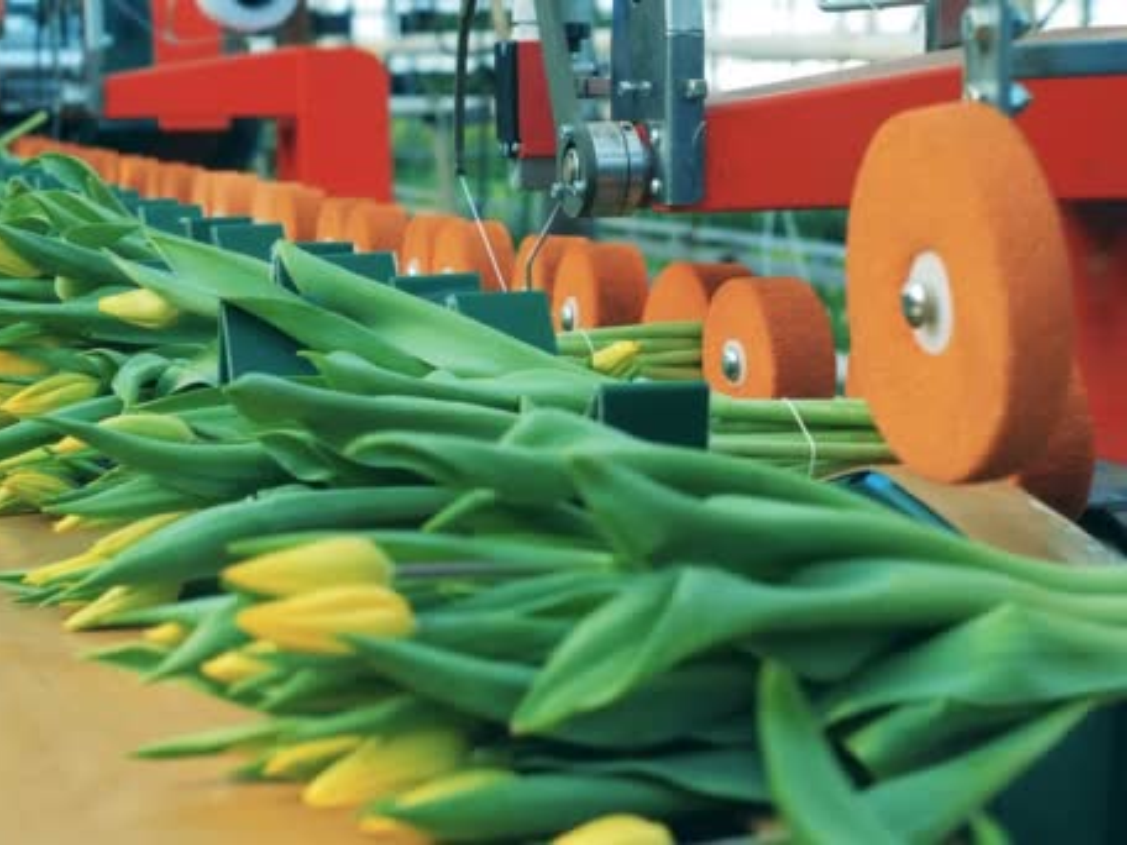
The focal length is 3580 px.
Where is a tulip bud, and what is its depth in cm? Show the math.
Position in the image: (329, 618)
Edge pixels: (236, 623), (411, 611)
Apparent size = √((411 - 236)² + (623 - 611)²) = 175 px
Actual size ≈ 5.5 cm
Depth = focal length × actual size / apparent size = 3580 × 5.5 / 175 = 112.5 cm
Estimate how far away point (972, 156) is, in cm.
126.1
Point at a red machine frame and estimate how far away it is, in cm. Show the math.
Position in the image: (285, 95)
Edge pixels: (107, 77), (389, 132)
Apparent size = √((389 - 107)² + (132 - 77)²) = 287 px
Actual size ≈ 31.2 cm
Depth = focal length × actual size / apparent size = 3580 × 31.2 / 287 = 389.2 cm
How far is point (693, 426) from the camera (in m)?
1.270
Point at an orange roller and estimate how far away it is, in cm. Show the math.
Position in the image: (957, 295)
Edge pixels: (942, 107), (977, 478)
Apparent size = √((977 - 942)² + (478 - 107)²) = 373 px
Actual size ≈ 13.2 cm
Depth = focal length × actual size / apparent size = 3580 × 13.2 / 373 = 126.7 cm
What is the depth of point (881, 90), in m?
1.685
